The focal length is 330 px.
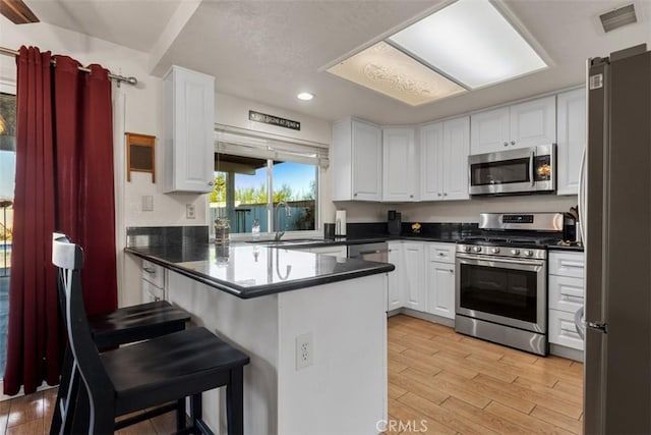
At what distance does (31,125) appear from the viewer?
203 cm

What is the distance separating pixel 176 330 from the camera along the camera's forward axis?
5.30 ft

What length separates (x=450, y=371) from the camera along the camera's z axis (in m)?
2.45

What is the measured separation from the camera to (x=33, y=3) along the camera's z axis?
2.02 m

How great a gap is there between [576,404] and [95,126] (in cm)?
358

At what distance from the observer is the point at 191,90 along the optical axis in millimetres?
2523

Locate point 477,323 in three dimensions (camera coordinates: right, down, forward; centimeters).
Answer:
(144, 100, 313)

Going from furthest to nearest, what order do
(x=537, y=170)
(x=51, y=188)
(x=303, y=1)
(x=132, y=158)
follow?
1. (x=537, y=170)
2. (x=132, y=158)
3. (x=51, y=188)
4. (x=303, y=1)

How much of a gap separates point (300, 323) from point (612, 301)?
105 centimetres

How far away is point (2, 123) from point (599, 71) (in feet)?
10.4

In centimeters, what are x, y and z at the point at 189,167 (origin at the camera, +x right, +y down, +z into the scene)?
(-104, -38, 252)

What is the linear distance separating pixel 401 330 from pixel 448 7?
2751mm

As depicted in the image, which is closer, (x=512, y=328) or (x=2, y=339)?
(x=2, y=339)

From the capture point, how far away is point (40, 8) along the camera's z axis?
6.76 ft

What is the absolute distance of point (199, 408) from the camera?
1.67 meters

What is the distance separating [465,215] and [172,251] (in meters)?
3.24

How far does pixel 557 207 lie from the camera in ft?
10.7

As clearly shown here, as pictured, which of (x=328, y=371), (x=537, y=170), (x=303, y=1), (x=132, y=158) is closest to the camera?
(x=328, y=371)

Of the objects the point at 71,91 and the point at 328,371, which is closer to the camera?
the point at 328,371

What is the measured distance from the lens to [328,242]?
10.2 ft

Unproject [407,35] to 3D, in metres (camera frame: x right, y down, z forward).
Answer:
(0.53, -1.19, 2.16)

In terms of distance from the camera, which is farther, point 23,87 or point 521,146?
point 521,146

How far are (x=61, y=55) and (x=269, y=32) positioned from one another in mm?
1417
